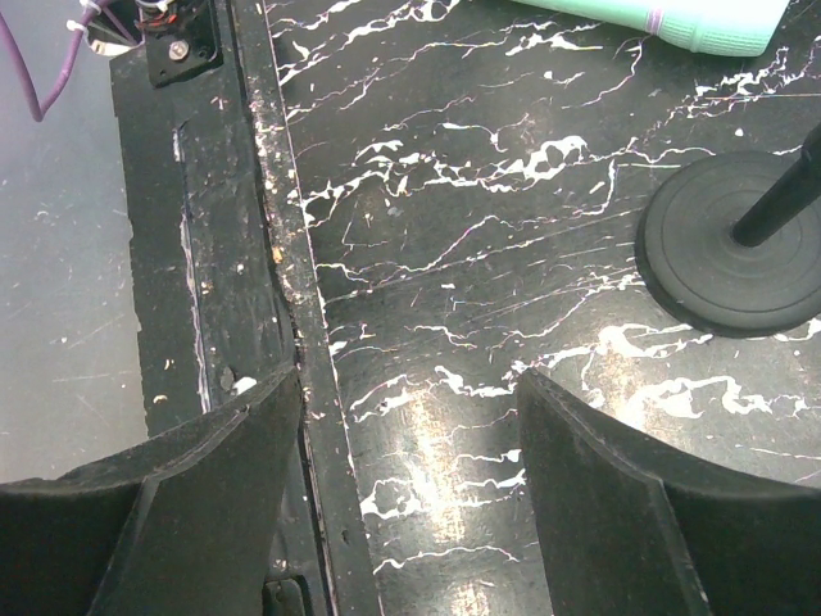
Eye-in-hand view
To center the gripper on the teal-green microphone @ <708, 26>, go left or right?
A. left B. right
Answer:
B.
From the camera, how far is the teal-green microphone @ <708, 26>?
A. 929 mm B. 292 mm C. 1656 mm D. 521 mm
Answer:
B.
